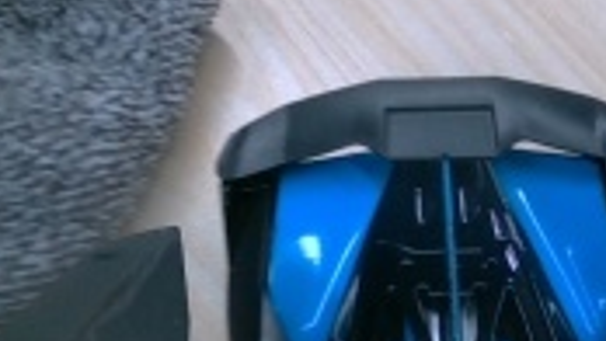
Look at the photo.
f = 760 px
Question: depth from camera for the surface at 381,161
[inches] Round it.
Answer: about 4 in

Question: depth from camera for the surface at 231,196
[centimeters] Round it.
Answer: about 12 cm

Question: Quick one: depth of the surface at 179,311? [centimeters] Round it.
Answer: about 10 cm

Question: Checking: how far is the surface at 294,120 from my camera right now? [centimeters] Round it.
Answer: about 12 cm

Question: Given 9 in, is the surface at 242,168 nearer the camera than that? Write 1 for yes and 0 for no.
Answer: 1

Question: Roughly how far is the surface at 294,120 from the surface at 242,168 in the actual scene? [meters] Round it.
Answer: about 0.01 m

